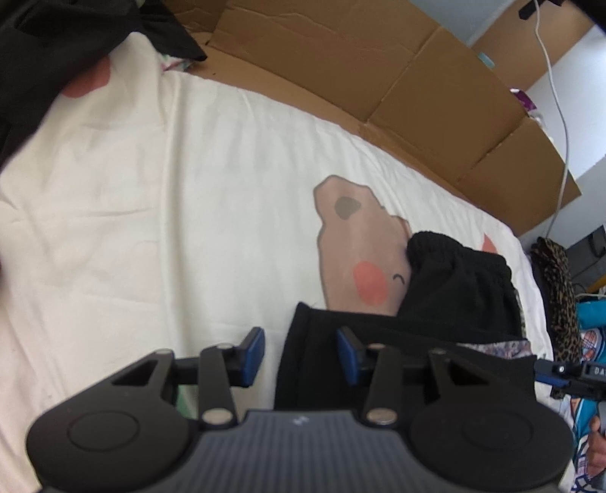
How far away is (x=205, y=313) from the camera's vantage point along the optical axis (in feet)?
0.49

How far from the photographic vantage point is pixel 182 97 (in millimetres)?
197

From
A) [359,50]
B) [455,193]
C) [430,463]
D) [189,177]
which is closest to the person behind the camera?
[430,463]

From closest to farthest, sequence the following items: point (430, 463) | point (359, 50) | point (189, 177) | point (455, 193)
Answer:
point (430, 463), point (189, 177), point (359, 50), point (455, 193)

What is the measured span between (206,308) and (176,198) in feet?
0.24

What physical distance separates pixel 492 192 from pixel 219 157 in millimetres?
488

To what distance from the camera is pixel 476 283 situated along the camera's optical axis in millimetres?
215

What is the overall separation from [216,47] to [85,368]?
0.45 metres

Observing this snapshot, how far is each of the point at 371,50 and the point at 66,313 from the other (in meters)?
0.45

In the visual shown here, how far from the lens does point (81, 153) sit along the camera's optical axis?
0.13m

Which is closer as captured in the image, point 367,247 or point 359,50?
point 367,247

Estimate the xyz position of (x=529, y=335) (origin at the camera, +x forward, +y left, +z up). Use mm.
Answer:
(332, -371, -106)

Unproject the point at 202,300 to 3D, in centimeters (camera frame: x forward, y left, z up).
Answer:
(15.2, 5.5, -1.8)

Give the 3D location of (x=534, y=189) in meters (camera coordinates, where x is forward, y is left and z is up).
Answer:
(0.381, -0.450, 0.154)

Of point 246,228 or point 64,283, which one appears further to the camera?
point 246,228

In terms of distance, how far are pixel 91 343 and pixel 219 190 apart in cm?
13.0

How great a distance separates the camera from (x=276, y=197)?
209mm

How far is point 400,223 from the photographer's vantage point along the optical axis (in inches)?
10.70

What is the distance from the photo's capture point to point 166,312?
0.14 m

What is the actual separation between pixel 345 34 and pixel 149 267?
40.1 cm

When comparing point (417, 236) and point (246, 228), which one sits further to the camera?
point (417, 236)

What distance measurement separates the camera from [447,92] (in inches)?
12.50

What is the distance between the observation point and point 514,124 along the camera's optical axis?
312 mm
